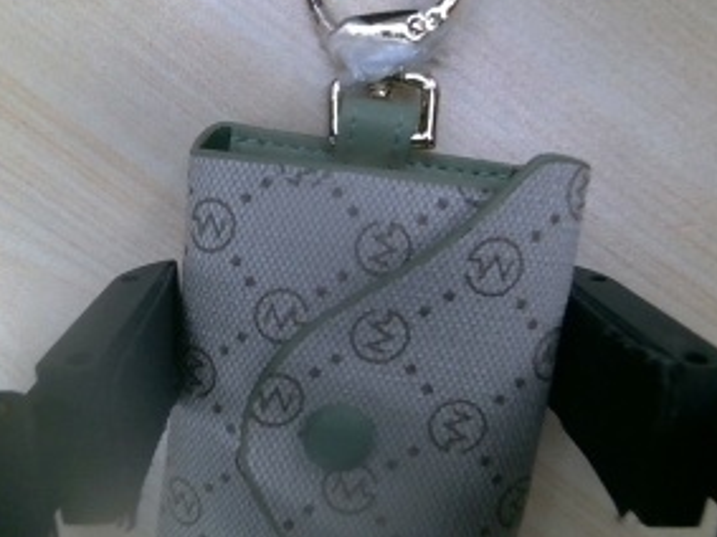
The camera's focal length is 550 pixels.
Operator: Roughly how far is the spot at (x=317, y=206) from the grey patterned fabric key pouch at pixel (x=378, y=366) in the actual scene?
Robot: Roughly 2.2 centimeters.
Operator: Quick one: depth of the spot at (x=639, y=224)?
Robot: Roughly 10.5 centimeters.
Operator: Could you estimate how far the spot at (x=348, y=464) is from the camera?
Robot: Roughly 7.1 centimeters.
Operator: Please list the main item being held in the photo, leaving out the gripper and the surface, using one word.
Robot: Pouch
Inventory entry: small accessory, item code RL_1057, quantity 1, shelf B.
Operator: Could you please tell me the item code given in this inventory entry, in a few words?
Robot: RL_1057
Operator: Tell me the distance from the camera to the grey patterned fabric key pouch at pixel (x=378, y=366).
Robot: Roughly 6.9 centimeters.
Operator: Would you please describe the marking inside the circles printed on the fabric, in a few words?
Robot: A zigzag, letter-like shape
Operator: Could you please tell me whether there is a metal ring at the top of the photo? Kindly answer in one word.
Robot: Yes
